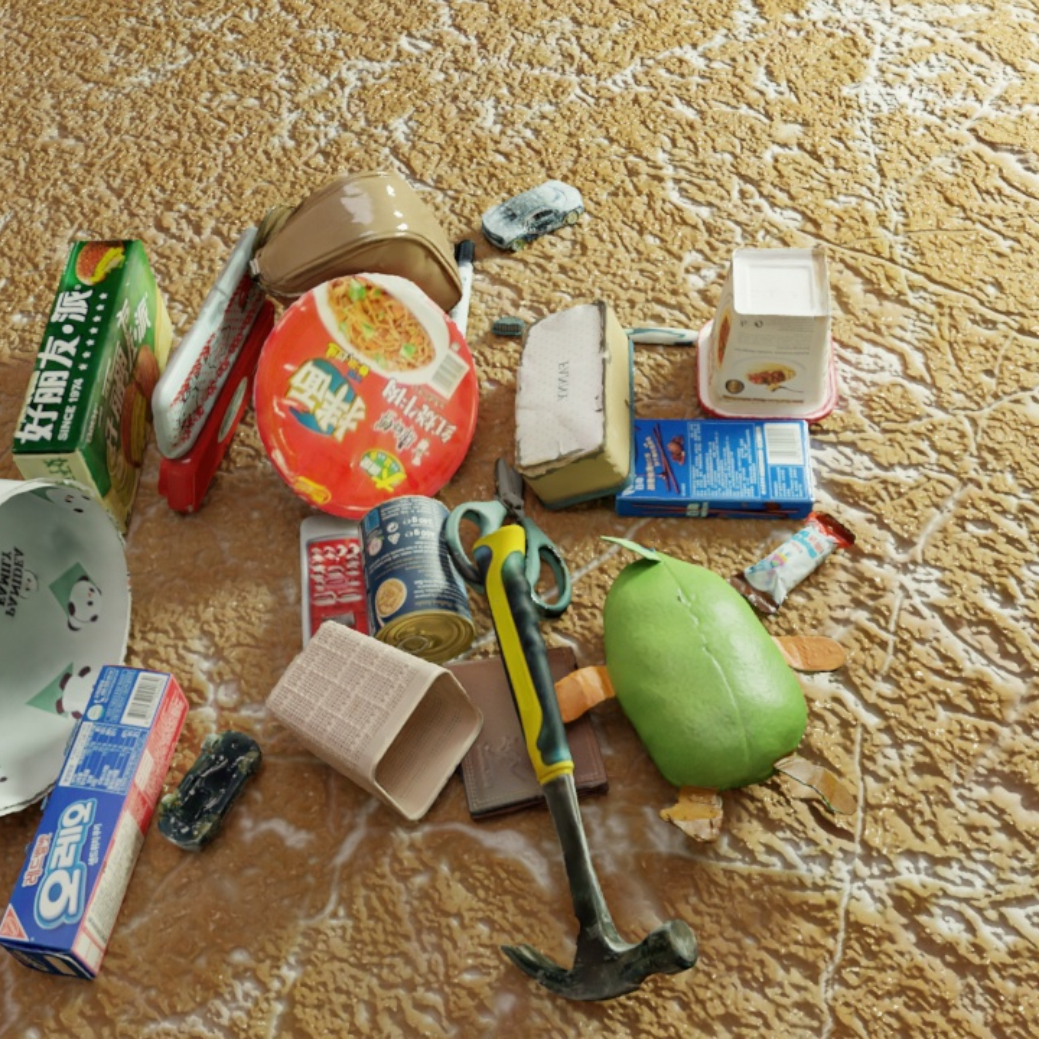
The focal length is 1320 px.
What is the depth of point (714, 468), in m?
1.063
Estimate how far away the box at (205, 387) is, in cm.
107.6
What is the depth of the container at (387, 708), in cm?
91.3
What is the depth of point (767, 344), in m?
1.036
